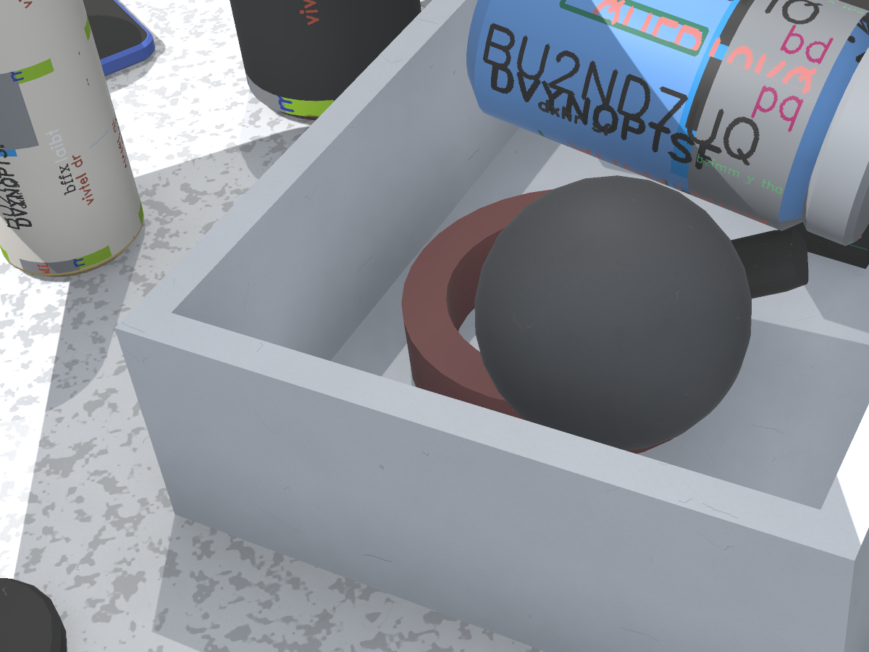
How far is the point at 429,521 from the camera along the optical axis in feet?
1.304

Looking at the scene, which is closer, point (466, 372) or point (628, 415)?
point (628, 415)

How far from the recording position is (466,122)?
1.791 feet

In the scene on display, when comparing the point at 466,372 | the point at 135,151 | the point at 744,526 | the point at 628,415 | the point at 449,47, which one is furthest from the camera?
the point at 135,151

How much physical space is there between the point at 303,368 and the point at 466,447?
0.050m

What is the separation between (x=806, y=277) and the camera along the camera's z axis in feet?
1.457

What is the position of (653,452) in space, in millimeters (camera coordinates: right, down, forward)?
(65, 37, 456)

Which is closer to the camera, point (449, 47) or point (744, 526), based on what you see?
point (744, 526)

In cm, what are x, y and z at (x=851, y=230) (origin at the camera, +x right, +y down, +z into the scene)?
(11.3, -2.6, 41.9)

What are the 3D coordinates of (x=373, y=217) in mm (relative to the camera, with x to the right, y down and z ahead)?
(-20, -35, 502)

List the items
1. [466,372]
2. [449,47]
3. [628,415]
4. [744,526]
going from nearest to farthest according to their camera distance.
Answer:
1. [744,526]
2. [628,415]
3. [466,372]
4. [449,47]

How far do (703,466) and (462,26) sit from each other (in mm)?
175

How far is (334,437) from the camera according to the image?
394 mm

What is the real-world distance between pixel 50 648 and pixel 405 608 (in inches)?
3.81

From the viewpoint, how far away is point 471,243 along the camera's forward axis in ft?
1.640

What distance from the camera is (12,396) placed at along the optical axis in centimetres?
50.8

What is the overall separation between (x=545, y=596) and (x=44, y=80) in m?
0.239

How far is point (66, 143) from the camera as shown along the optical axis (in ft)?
1.693

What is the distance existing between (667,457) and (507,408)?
0.050 m

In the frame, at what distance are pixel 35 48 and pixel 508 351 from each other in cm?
20.1

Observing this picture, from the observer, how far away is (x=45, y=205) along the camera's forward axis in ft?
1.730

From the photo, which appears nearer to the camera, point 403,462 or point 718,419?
point 403,462

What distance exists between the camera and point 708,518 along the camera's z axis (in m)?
0.343
